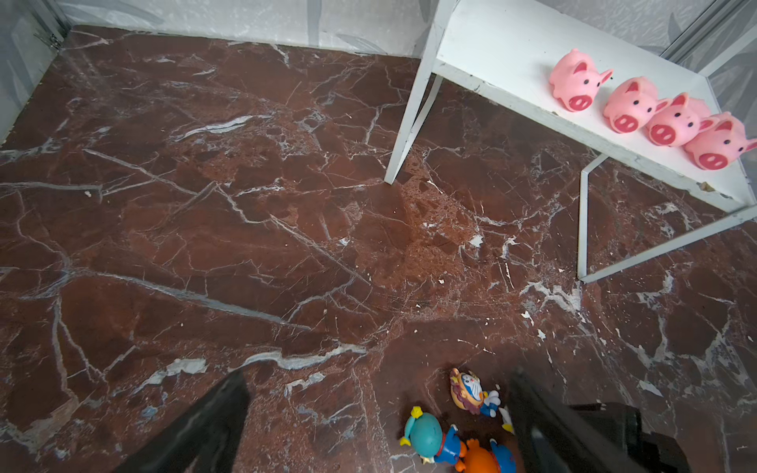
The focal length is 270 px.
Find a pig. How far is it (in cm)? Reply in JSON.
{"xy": [577, 81], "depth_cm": 20.8}
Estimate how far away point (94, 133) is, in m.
0.322
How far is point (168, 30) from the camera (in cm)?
43.4
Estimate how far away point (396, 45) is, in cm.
52.6
